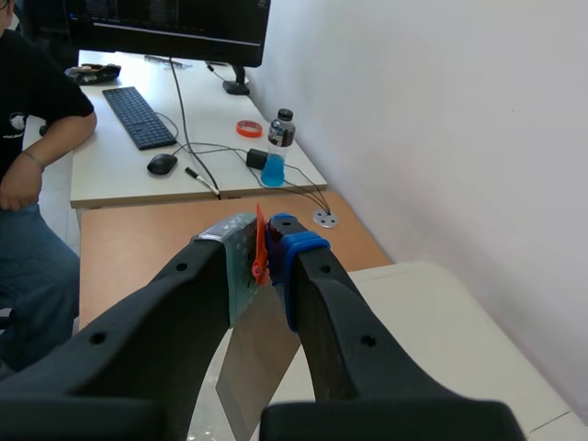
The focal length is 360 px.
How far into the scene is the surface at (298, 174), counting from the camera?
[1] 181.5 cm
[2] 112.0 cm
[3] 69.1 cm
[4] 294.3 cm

2

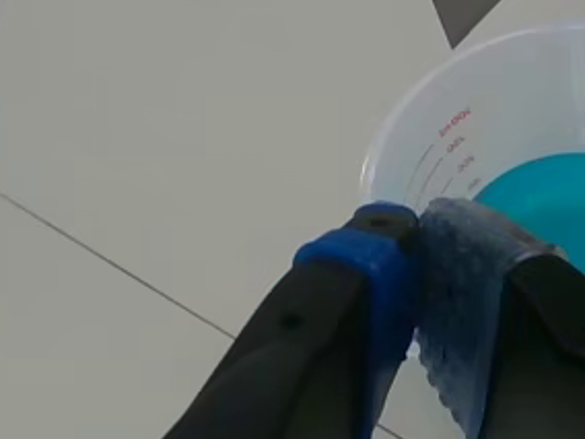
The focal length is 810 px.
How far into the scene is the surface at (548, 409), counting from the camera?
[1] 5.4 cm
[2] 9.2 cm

2

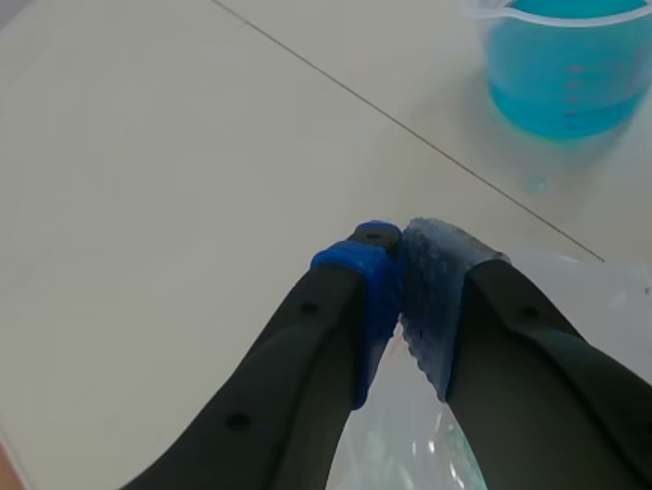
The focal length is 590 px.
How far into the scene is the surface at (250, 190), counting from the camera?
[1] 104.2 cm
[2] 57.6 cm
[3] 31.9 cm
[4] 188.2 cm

3

